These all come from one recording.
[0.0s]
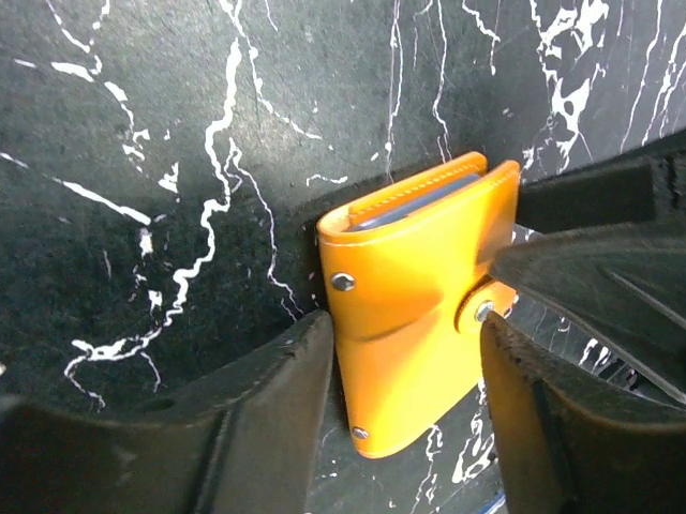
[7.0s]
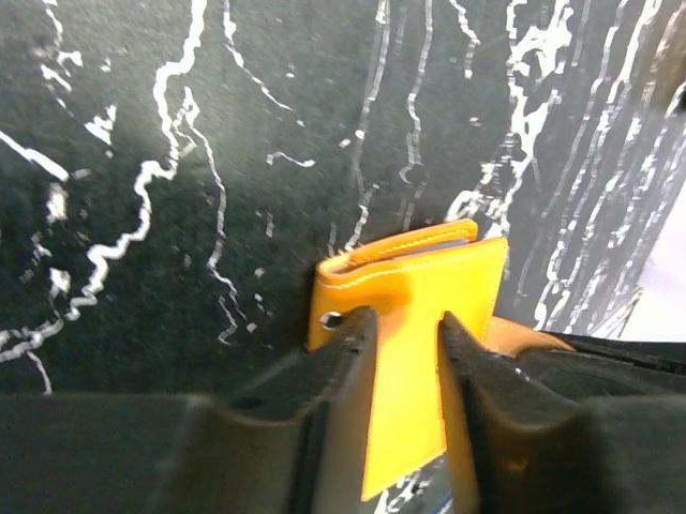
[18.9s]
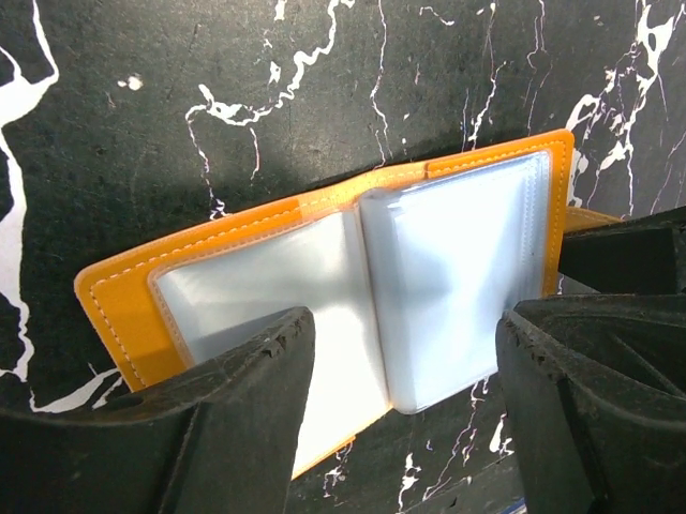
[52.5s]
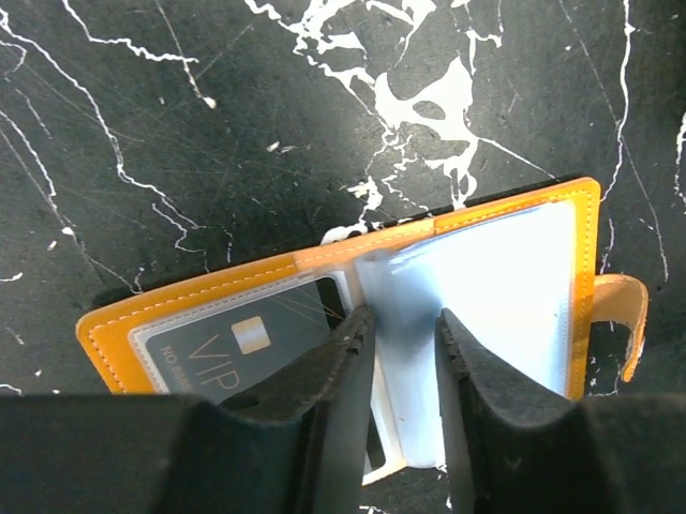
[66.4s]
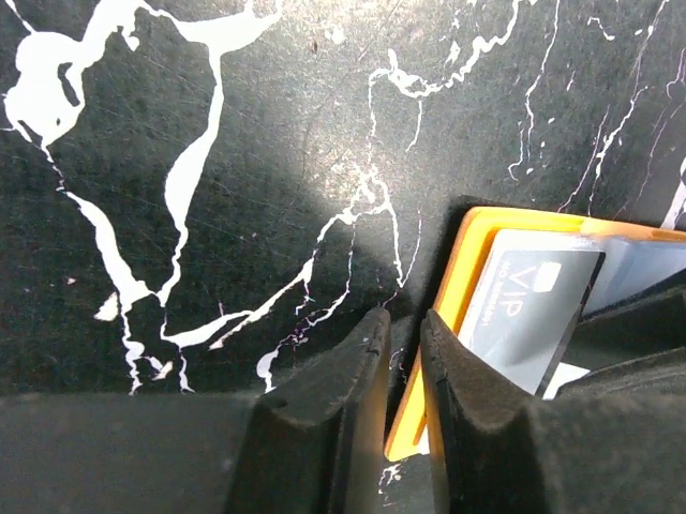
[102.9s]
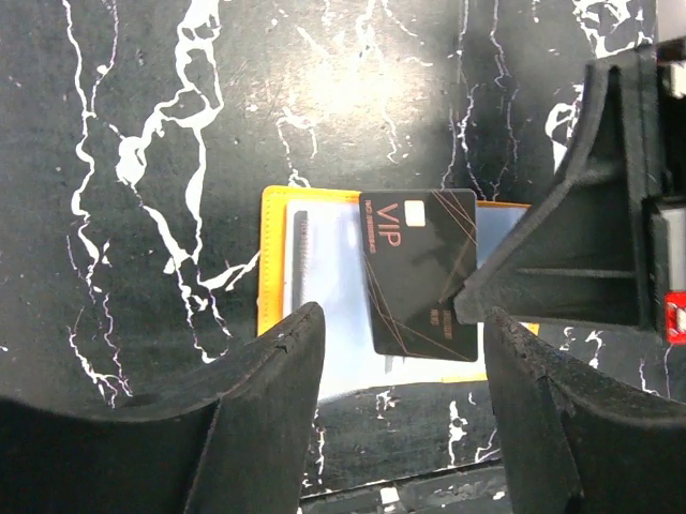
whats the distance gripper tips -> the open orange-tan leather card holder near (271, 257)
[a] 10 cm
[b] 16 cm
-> a
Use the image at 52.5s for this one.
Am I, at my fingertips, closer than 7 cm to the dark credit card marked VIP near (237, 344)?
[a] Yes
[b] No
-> a
